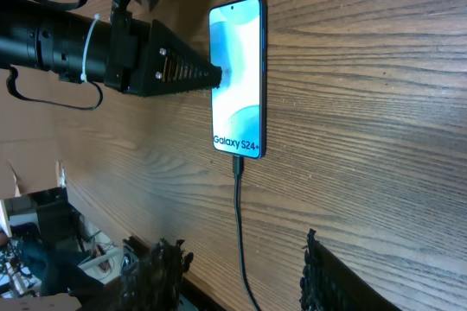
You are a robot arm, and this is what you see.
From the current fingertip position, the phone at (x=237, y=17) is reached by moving 1.0 cm left, 7.9 cm up and 23.9 cm forward.
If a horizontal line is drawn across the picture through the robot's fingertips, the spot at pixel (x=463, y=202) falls above it.
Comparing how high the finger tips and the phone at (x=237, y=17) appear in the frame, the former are lower.
